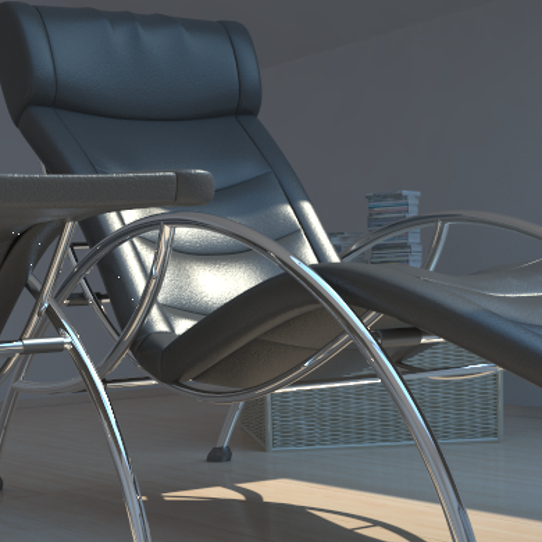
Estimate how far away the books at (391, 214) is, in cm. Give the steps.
Opposite edges: (392, 191), (392, 263)
Real size ~ 23.6 cm
Size in pixels = 263 - 191 = 72 px
Focal length ~ 1230 px
Depth = focal length * real size / size in pixels = 1230 * 23.6 / 72 = 403.2 cm
